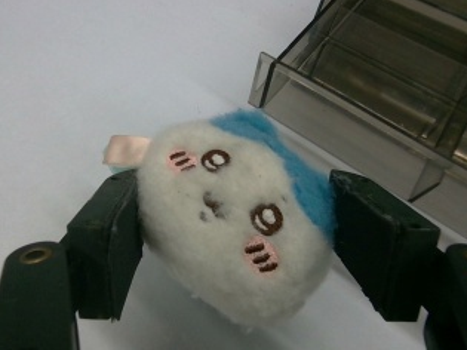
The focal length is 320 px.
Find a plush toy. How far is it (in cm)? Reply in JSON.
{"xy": [239, 221], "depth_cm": 6.8}
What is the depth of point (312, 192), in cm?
7.4
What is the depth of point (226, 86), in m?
0.20
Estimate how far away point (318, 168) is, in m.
0.17
